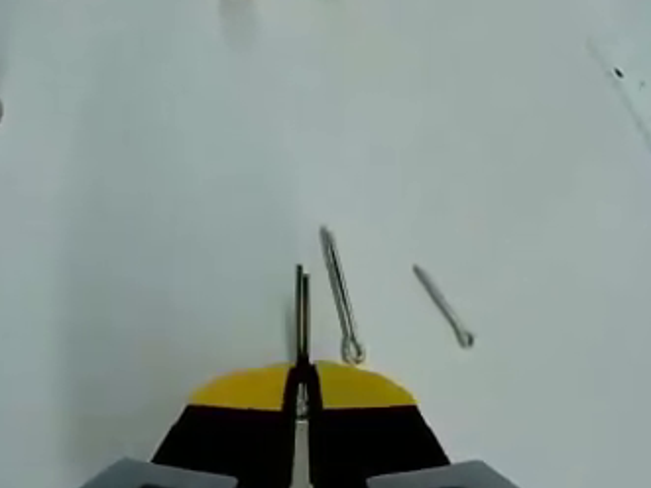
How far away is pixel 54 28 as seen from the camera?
17.2cm

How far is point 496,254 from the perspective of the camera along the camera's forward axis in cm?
17.8

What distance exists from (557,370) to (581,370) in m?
0.02

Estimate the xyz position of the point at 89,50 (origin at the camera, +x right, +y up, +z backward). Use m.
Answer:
(-0.121, 0.097, -0.172)

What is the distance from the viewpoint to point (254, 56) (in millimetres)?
190

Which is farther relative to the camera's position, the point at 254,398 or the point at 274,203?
the point at 274,203

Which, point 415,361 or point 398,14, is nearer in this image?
point 415,361

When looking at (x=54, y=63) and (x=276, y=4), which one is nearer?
(x=54, y=63)

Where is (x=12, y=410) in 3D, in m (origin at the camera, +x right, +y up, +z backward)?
(-0.111, -0.067, -0.112)

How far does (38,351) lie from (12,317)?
17mm

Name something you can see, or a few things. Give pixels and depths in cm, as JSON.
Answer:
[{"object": "cotter pin", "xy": [301, 307], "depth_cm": 15.0}]

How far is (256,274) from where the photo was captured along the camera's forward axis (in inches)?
6.02

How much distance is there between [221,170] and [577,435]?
8.01 inches

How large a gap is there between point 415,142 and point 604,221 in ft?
0.41

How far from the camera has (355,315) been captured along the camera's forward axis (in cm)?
15.5

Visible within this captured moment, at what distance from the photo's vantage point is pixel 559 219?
0.639ft

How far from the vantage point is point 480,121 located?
0.21 meters

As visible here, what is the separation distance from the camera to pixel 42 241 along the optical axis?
137mm
